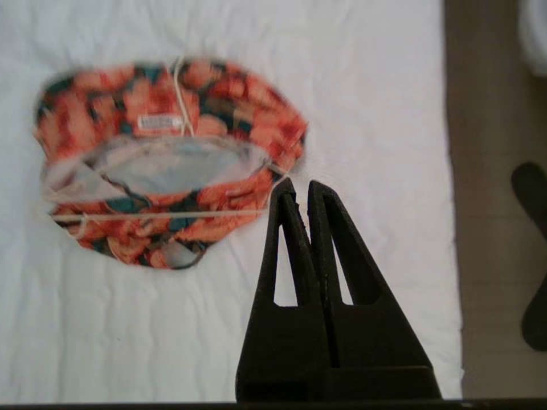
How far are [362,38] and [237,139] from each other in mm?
268

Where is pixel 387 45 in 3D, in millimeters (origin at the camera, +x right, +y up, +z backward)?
(177, 249, -570)

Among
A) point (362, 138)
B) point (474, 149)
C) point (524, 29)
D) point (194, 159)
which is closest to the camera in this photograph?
point (194, 159)

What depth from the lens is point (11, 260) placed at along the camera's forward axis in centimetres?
52.2

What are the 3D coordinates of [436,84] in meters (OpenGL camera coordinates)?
(0.258, 0.191, -0.577)

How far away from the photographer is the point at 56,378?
496 millimetres

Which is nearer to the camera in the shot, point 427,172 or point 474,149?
point 427,172

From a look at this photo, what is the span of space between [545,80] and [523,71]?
7.1 centimetres

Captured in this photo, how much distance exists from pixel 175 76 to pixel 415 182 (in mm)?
379

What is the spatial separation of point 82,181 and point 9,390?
0.300 meters

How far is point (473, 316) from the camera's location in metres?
1.074

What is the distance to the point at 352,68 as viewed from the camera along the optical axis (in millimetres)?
562

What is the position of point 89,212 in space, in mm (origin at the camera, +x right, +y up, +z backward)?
(-240, -10, -481)

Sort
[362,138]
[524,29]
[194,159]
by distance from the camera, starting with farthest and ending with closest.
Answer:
[524,29] > [362,138] > [194,159]

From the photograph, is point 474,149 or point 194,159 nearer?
point 194,159

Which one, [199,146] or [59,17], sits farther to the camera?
[59,17]

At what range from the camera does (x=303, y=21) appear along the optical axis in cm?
57.4

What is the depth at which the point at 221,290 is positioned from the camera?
51.5 cm

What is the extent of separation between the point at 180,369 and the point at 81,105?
38.3 cm

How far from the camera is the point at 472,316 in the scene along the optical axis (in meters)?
1.075

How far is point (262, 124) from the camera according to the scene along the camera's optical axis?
49.7cm

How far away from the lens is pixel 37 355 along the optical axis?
50.0 centimetres

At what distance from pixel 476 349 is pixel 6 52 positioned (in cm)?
130.8
